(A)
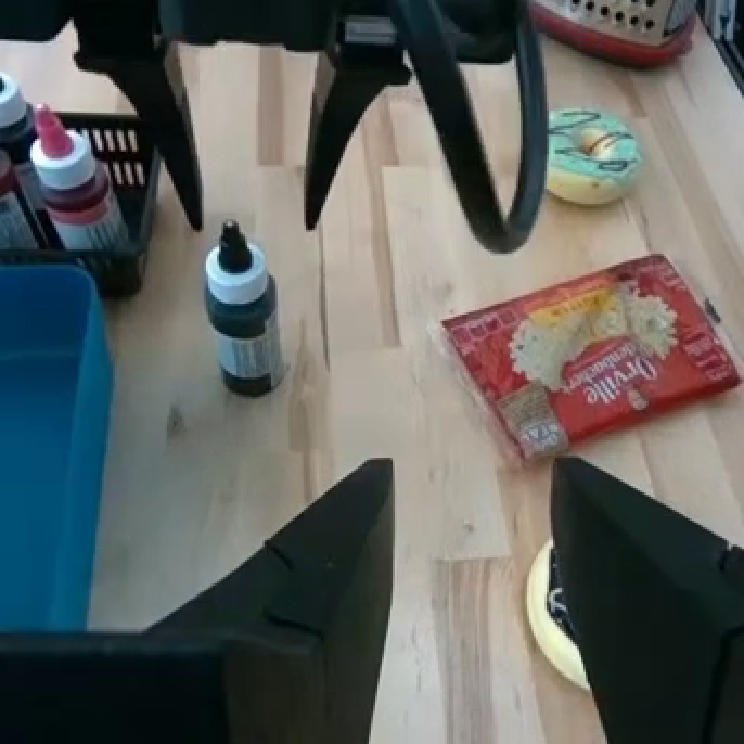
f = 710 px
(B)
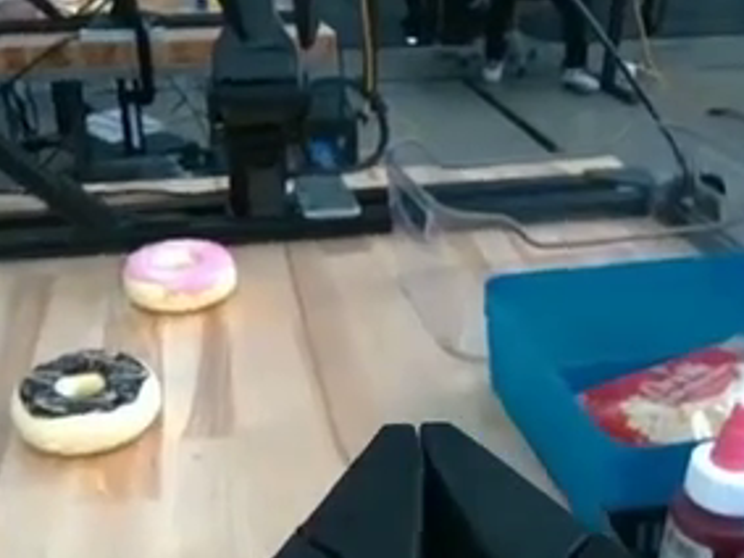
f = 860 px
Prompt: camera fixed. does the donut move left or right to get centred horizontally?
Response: right

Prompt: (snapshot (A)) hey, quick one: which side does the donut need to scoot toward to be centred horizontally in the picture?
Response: left

